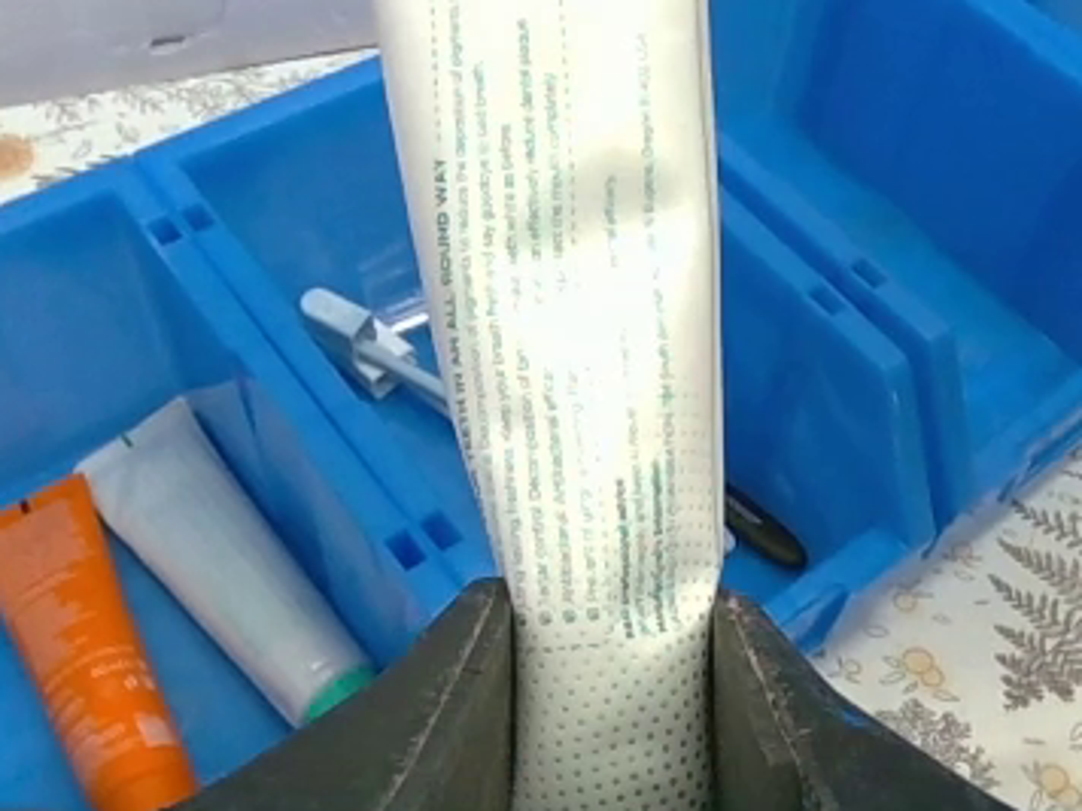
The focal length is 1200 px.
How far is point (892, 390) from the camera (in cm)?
36.2
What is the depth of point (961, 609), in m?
0.44
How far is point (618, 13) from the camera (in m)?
0.13
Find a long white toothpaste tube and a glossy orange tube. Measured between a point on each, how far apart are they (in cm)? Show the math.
Long white toothpaste tube: pixel (168, 493), depth: about 41.8 cm
Glossy orange tube: pixel (47, 566), depth: about 39.4 cm
Gap in the image plane: about 4.0 cm
Depth gap = 41.8 - 39.4 = 2.4 cm
Distance = sqrt(gap in the image plane^2 + depth gap^2) = sqrt(4.0^2 + 2.4^2) = 4.7 cm
